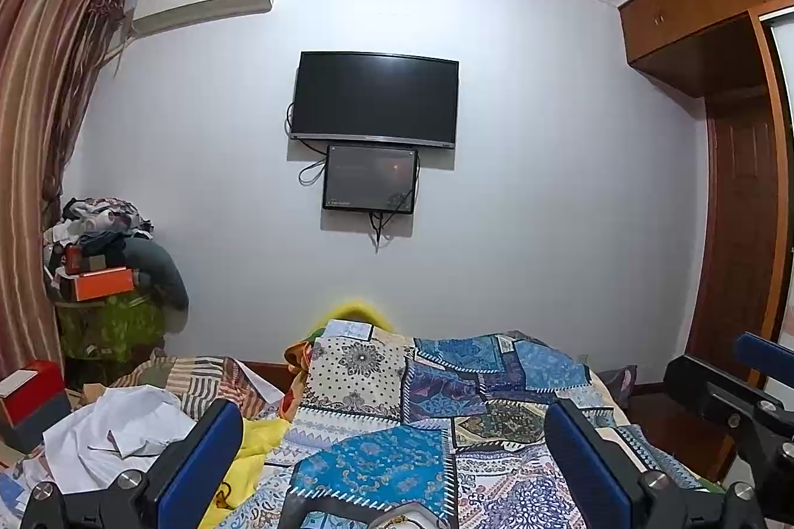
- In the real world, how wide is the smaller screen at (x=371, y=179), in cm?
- 39.3 centimeters.
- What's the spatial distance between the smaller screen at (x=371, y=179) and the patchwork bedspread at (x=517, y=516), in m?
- 1.418 meters.
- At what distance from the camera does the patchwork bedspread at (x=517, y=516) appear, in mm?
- 361 millimeters.
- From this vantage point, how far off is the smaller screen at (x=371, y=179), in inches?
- 59.8 inches.
